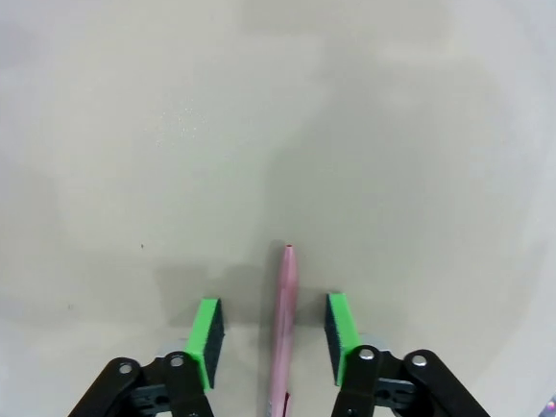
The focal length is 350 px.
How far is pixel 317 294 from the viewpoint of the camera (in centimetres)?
15.7

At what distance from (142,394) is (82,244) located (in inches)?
3.01

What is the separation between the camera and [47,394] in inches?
7.23

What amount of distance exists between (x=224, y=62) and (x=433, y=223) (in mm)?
110

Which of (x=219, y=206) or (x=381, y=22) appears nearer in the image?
(x=381, y=22)

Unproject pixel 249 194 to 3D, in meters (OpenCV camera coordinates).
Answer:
(-0.011, -0.005, 0.137)

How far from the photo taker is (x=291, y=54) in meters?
0.118

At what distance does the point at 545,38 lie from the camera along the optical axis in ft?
0.375

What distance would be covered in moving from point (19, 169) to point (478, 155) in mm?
204

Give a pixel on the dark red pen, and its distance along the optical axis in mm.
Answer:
(281, 336), 160 mm

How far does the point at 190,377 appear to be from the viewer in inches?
4.01

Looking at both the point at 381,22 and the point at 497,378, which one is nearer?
the point at 381,22

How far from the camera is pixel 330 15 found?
0.113 metres

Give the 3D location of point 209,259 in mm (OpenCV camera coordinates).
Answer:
(-29, 22, 147)

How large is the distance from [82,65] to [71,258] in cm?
8.8

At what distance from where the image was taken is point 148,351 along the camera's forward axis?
167 mm

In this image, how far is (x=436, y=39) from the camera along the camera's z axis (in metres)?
0.117

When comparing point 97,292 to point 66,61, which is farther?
point 97,292
